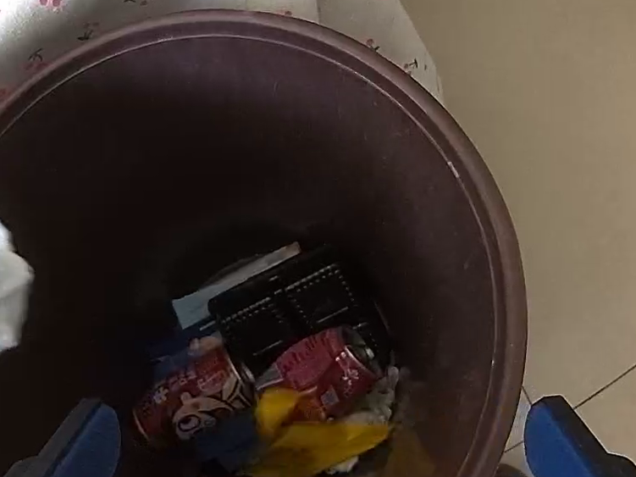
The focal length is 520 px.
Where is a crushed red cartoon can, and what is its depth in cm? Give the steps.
Location: (200, 394)
Opposite edges: (170, 371), (206, 427)
Apparent span = sqrt((206 - 170)^2 + (427 - 371)^2) = 67 px
Physical span: about 4.7 cm
Distance = focal length * physical span / apparent span = 520 * 4.7 / 67 = 36.5 cm
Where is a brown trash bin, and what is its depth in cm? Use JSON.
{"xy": [185, 146], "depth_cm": 27.8}
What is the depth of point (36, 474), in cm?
7.8
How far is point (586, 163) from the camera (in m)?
0.468
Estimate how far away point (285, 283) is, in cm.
37.8
